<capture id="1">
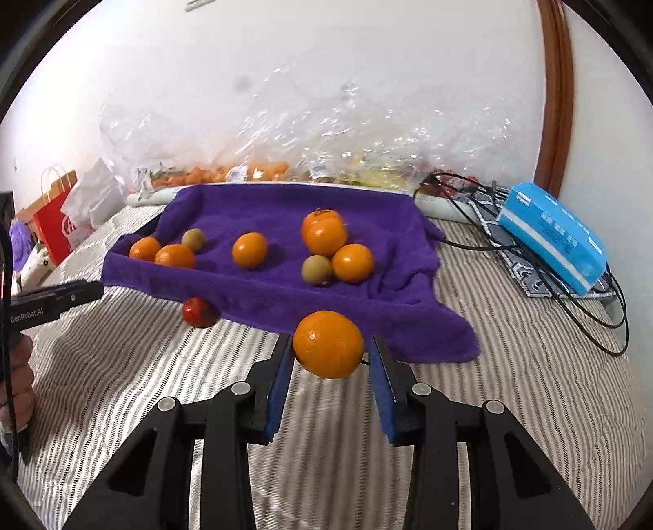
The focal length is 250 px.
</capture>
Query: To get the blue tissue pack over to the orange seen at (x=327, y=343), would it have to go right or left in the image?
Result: left
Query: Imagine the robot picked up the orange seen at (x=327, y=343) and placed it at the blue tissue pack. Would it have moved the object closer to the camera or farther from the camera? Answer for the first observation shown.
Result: farther
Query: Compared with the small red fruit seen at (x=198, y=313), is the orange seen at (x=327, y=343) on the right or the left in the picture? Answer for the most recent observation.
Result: right
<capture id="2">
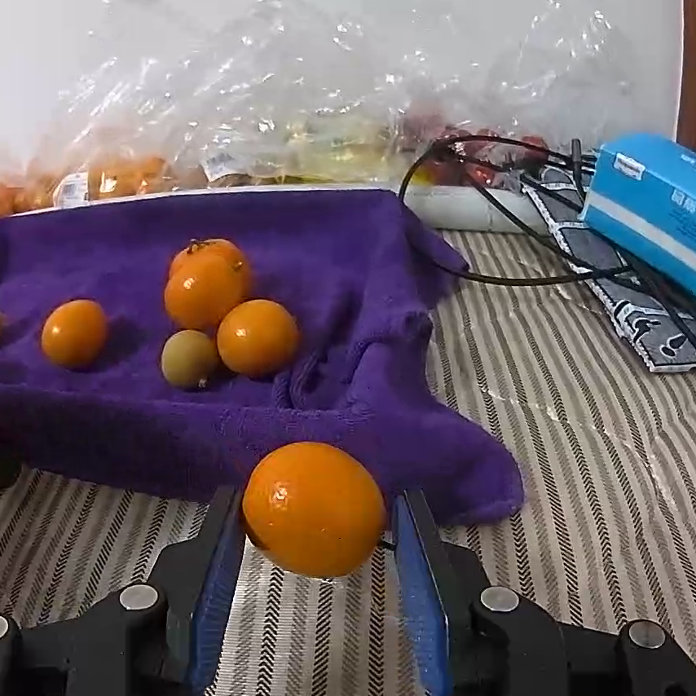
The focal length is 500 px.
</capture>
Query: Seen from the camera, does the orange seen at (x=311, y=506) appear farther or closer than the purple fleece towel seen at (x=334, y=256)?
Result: closer
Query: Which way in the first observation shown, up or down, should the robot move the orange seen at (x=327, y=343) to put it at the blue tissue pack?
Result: up
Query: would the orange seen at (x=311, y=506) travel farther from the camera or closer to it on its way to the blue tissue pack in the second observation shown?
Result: farther
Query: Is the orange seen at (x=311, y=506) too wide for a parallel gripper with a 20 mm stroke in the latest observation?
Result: yes
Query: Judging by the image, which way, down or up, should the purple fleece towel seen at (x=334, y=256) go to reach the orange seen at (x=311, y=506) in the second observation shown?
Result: down
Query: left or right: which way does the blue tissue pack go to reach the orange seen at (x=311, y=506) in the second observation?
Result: left
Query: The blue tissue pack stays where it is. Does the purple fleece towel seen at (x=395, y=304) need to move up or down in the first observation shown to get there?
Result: up
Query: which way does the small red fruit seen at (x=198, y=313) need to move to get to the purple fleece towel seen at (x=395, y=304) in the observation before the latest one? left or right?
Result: right
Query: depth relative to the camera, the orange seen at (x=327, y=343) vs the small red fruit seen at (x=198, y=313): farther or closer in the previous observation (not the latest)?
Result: closer
